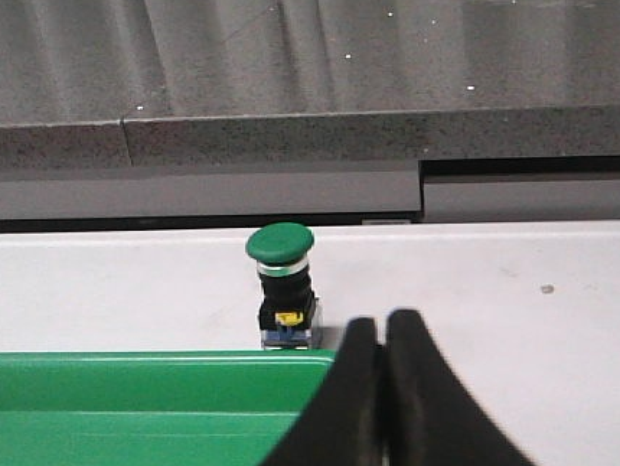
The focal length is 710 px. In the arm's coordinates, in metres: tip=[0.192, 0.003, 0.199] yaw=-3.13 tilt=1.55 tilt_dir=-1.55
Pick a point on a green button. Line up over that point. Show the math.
Green button: pixel (277, 244)
Going straight down, the gripper lands: below the picture
Offset right in the picture ≈ -0.069 m
Offset up in the picture ≈ 0.254 m
Picture right, in the arm's axes = (cos(yaw), sin(yaw)) = (cos(-3.13), sin(-3.13)) = (-1.000, -0.012)
Picture up, in the arm's axes = (-sin(yaw), cos(yaw)) = (0.012, -1.000)
Move = offset right × picture right + offset up × picture up = -0.069 × (-1.000, -0.012) + 0.254 × (0.012, -1.000) = (0.072, -0.253) m
Goal = tip + move = (0.192, 0.003) + (0.072, -0.253) = (0.264, -0.250) m
Length of the move = √(0.072² + (-0.253)²) = 0.263 m
Already lined up (within 0.02 m)? 0.263 ≥ 0.02, so no
